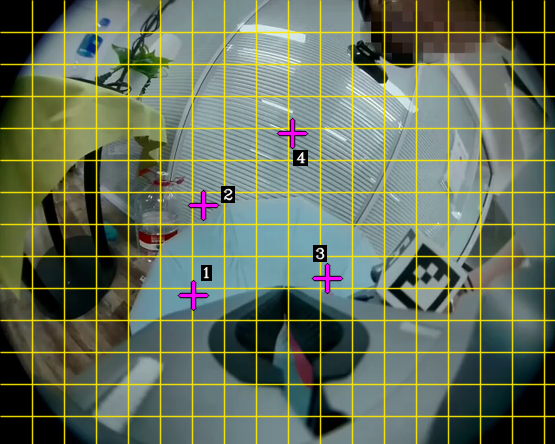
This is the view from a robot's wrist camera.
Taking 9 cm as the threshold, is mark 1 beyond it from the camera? Yes
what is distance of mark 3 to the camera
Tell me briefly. From where the picture was taken, mark 3 is about 25.9 cm away.
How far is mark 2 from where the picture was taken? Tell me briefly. Seen from the camera, mark 2 lies at a depth of 72.0 cm.
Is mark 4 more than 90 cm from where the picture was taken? No
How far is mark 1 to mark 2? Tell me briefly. Going straight from mark 1 to mark 2 covers 62.6 cm.
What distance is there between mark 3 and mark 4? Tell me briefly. The actual distance between mark 3 and mark 4 is close to 64.9 cm.
